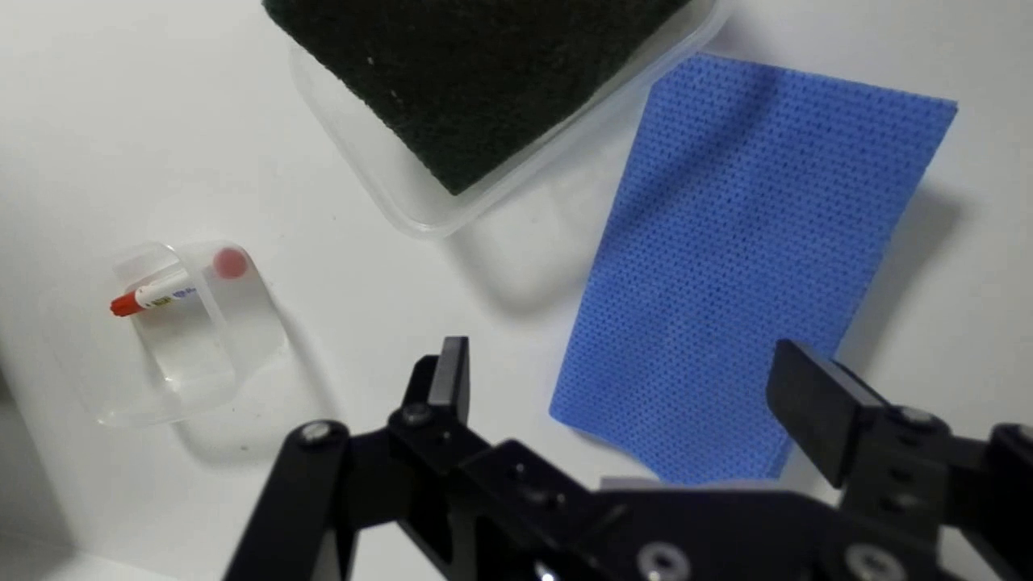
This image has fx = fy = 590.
Q1. I'm curious how wide the blue towel is.
A1. 117 mm

Q2. Longest side of the blue towel — how long?
A2. 207 mm

